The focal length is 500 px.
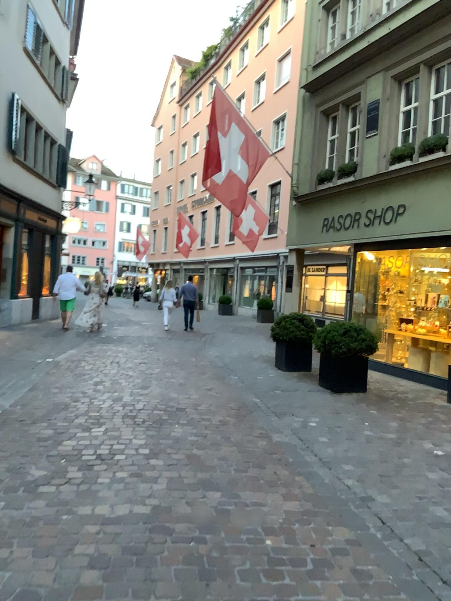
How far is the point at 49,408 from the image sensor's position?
16.3 feet

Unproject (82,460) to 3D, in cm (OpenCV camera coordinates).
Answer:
(-103, 120, 363)

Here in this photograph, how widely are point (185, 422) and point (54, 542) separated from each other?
2.32 metres

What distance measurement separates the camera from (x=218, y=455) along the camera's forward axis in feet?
12.9

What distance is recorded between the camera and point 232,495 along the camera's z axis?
3.21m

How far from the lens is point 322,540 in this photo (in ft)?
9.03

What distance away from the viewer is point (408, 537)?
2865mm

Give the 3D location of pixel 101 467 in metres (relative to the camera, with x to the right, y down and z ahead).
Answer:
(-0.86, 1.21, 3.51)

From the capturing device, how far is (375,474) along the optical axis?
384 centimetres

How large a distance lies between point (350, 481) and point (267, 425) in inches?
51.0

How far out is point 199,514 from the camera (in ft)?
9.50

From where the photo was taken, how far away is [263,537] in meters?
2.71

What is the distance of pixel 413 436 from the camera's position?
478 centimetres

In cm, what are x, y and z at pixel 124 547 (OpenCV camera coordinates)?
(-49, 124, 246)
